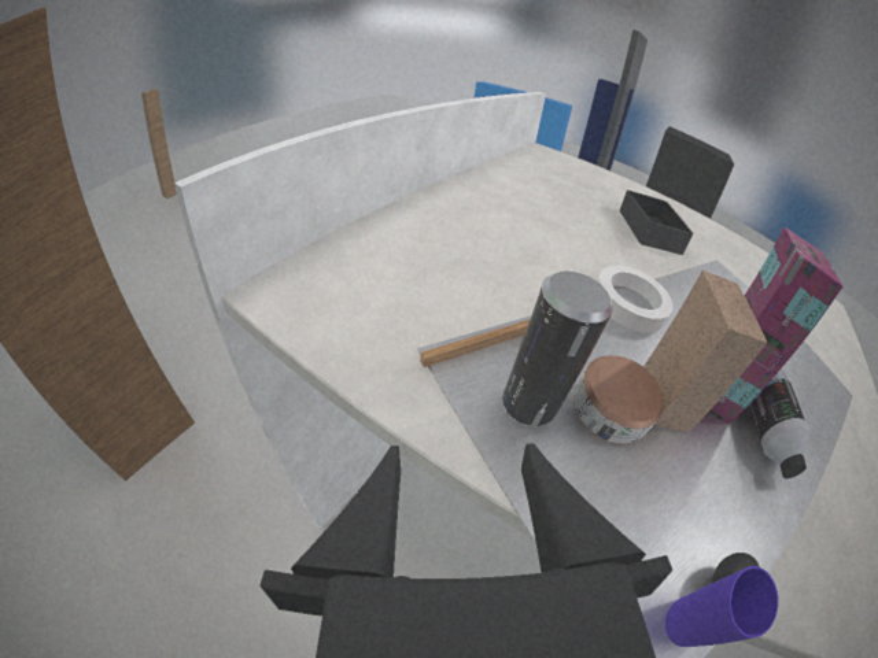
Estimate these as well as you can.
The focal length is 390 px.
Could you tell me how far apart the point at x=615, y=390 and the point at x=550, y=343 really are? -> 4.4 in
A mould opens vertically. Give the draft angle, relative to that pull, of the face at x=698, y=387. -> 0 deg
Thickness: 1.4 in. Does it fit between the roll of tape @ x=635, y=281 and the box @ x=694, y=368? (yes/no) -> Yes
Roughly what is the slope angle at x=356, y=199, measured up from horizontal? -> 90 deg
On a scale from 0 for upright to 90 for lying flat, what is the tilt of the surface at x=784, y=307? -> 0 deg
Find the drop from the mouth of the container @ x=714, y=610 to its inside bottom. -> 2.9 in
